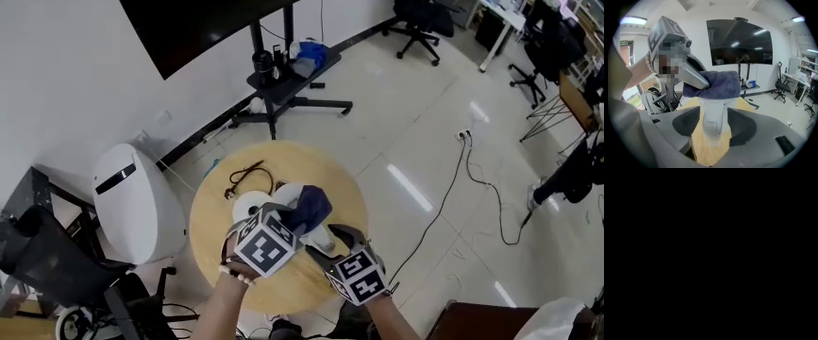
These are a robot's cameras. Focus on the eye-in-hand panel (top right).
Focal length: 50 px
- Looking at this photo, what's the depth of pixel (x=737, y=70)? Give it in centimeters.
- 106.3 cm
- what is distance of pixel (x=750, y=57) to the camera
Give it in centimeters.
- 59.9 cm
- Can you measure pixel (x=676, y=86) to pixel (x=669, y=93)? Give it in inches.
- 29.5 in
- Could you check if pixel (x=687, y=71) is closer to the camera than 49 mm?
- nope
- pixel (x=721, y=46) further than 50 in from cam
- nope
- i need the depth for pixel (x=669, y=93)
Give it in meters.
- 0.707 m
